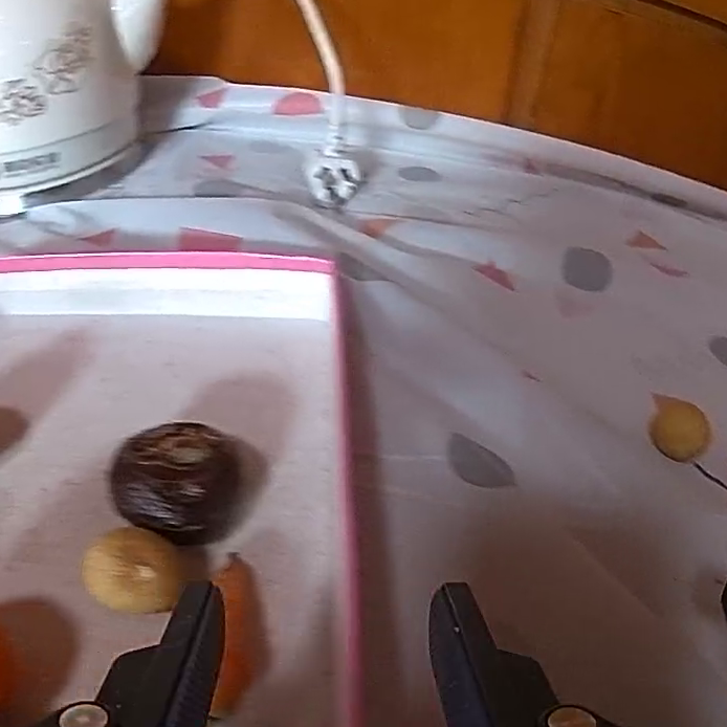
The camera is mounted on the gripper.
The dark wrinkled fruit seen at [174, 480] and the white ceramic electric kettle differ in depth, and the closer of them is the dark wrinkled fruit.
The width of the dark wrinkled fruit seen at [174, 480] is 3.9 centimeters.
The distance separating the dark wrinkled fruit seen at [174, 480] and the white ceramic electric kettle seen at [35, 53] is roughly 28.2 centimeters.
